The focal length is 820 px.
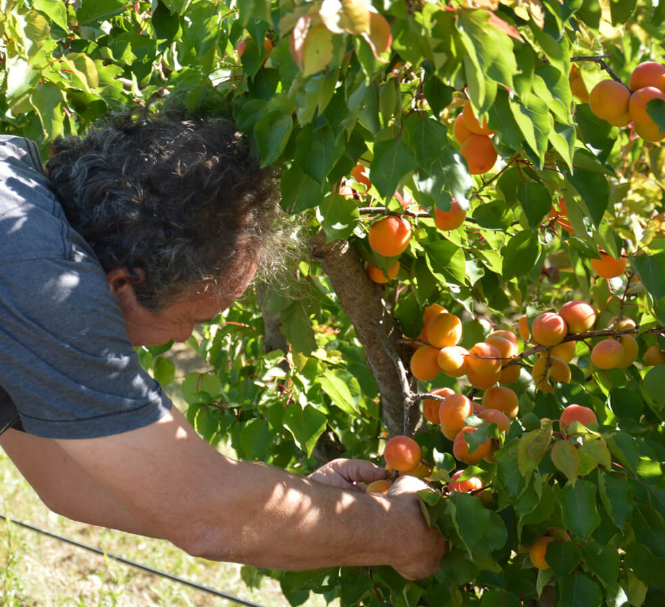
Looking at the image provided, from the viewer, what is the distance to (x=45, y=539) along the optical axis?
3472mm

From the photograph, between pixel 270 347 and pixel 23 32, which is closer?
pixel 23 32

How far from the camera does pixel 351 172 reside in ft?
4.30

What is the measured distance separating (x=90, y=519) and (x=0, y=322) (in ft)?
2.21

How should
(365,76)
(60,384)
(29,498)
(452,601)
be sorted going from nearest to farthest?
(365,76) → (60,384) → (452,601) → (29,498)

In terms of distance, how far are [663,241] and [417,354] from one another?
1.59 feet

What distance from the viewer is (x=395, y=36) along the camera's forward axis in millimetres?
806

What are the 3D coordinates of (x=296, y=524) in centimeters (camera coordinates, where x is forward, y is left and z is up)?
(120, 5, -32)

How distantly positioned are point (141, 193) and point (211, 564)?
8.35 ft

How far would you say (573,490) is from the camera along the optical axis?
1.10m

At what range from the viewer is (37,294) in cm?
100

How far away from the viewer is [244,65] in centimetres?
120

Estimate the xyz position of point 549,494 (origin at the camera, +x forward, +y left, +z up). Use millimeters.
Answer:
(1223, -320, -282)

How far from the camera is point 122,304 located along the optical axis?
1265 millimetres

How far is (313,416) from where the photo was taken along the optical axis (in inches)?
68.7

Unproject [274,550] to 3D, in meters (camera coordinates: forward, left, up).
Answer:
(1.20, 0.09, -0.36)

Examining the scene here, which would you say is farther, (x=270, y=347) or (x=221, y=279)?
(x=270, y=347)

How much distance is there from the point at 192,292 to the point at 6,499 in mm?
2992

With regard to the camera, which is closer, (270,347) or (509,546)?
(509,546)

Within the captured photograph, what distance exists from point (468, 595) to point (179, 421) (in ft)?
2.24

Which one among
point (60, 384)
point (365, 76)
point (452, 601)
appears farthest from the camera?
point (452, 601)

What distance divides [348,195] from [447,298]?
604 mm

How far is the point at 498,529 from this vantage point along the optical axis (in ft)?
4.11
